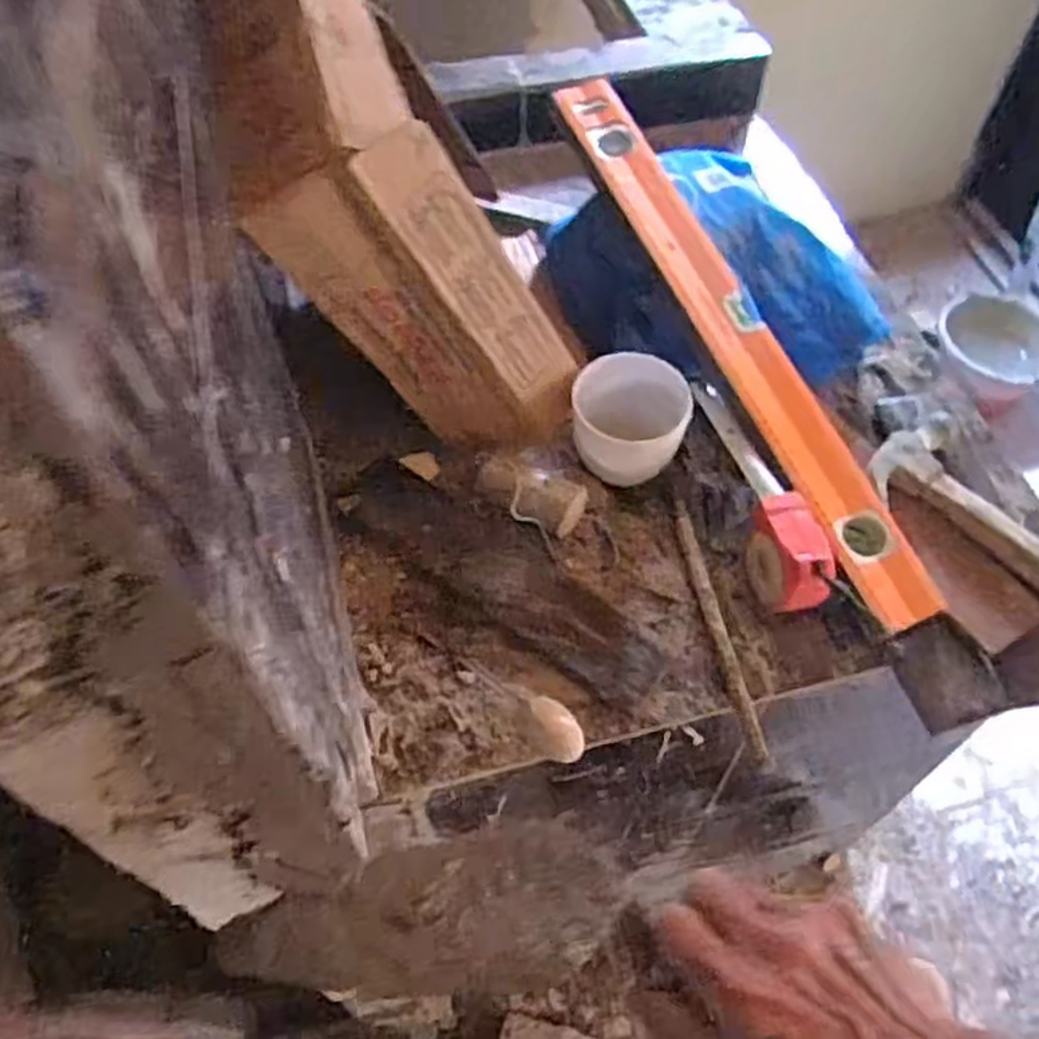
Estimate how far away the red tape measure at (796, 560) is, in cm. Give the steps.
Opposite edges: (791, 492), (791, 613)
Real span ≈ 9.3 cm
Span in the image = 613 - 492 = 121 px
Focal length ≈ 900 px
Distance from the camera = focal length * real span / span in the image = 900 * 9.3 / 121 = 69.2 cm
